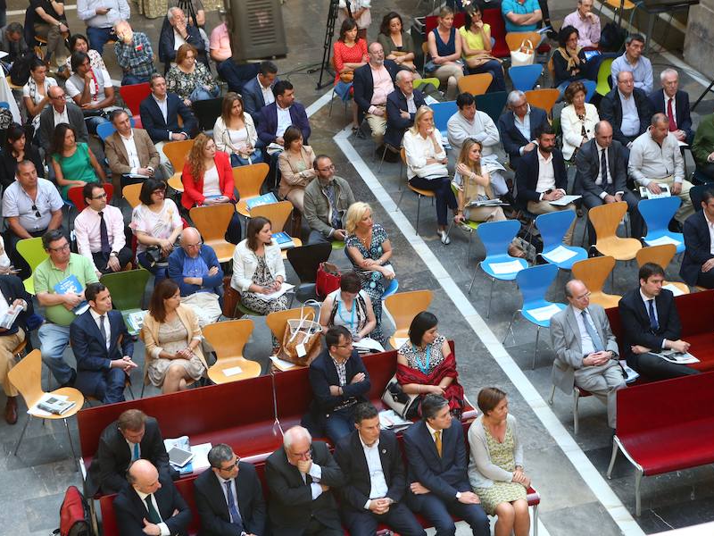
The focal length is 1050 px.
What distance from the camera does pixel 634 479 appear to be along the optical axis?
7539 millimetres

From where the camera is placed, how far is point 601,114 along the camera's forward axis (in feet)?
37.9

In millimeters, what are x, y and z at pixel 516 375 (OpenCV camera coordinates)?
(1311, 885, 8651)

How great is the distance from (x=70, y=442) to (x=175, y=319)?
4.06ft

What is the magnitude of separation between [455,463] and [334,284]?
2235 mm

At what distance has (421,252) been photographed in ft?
34.3

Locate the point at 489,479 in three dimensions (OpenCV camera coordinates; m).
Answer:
(0.87, 1.38, 6.88)

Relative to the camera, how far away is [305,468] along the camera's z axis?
6.45 m

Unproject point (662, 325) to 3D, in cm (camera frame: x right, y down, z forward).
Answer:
(240, 45, 826)

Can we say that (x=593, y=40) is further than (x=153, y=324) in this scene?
Yes

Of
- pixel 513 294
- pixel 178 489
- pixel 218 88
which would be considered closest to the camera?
pixel 178 489

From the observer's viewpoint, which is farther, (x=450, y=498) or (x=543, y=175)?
(x=543, y=175)

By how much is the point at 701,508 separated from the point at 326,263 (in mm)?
3552

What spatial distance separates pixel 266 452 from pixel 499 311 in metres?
3.07

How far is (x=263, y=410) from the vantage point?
758cm

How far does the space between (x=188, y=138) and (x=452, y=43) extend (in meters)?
3.67

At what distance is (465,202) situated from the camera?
10.3 meters

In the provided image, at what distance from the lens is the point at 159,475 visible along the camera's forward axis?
6.48 meters

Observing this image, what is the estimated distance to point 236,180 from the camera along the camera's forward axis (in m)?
10.4

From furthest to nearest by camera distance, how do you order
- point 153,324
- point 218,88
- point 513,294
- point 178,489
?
point 218,88
point 513,294
point 153,324
point 178,489

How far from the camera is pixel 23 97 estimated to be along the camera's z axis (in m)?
11.5

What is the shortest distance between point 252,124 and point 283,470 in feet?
17.2

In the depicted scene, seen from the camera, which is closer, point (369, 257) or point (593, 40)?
point (369, 257)
